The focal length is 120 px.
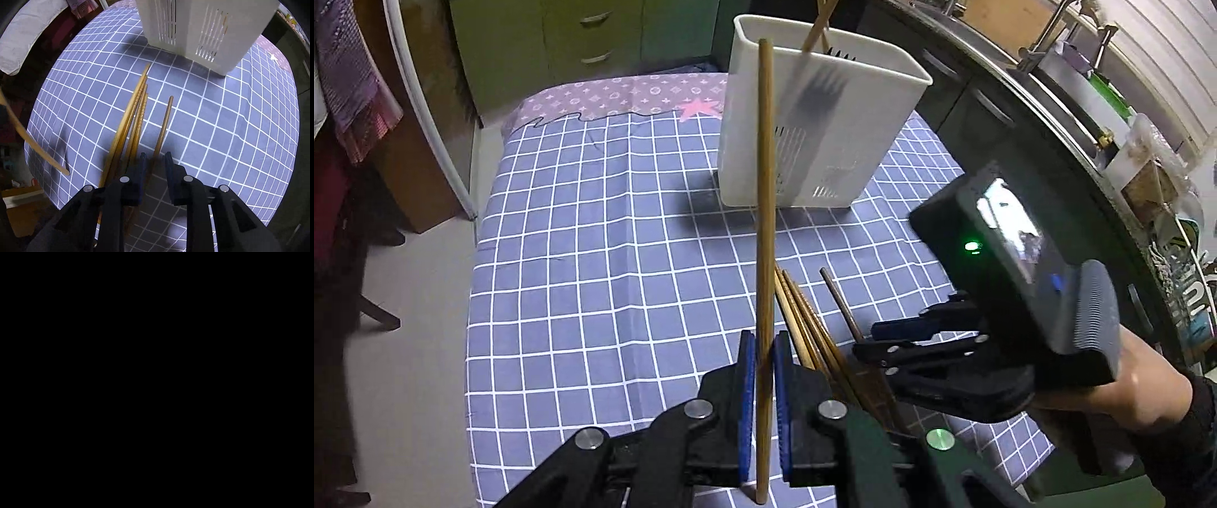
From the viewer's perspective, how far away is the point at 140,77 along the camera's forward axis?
0.481ft

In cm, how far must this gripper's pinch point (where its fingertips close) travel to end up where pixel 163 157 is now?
1.0

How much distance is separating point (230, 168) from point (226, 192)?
0.251ft

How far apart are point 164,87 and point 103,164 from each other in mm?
125

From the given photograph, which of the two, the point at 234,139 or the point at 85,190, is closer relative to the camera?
the point at 85,190

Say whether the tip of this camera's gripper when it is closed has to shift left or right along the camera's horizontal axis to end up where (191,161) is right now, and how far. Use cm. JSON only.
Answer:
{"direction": "right", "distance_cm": 4.3}

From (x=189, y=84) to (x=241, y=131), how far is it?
9.2cm

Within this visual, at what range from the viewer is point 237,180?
118 millimetres

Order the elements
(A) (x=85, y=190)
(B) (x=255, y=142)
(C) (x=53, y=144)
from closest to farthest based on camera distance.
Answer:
1. (A) (x=85, y=190)
2. (B) (x=255, y=142)
3. (C) (x=53, y=144)

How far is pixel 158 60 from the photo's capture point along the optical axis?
0.496ft

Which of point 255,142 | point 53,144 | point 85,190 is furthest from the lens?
point 53,144

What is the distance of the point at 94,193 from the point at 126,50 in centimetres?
19.5

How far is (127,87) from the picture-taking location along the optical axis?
150 millimetres

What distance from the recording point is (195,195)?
0.062 meters

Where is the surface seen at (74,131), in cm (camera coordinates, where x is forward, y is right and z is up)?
(15.0, -11.9, -0.6)

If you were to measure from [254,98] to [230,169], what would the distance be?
11.3 centimetres

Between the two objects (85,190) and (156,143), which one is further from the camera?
(156,143)

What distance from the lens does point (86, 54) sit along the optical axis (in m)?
0.173

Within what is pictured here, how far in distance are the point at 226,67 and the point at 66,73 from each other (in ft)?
0.899

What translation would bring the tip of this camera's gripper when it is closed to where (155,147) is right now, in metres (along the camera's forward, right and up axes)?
(0.006, 0.000, 0.014)

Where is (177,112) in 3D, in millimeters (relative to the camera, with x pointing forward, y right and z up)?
(138, 28, 18)

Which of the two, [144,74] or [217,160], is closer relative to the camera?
[217,160]

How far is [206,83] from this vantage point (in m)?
0.139

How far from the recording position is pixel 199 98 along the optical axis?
13.8 cm

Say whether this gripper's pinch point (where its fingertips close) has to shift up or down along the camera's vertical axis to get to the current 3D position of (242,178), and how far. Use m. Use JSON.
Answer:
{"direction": "down", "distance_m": 0.032}

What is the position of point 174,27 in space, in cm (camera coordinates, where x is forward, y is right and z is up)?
(9.9, 2.4, 11.5)

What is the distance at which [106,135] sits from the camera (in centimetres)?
14.4
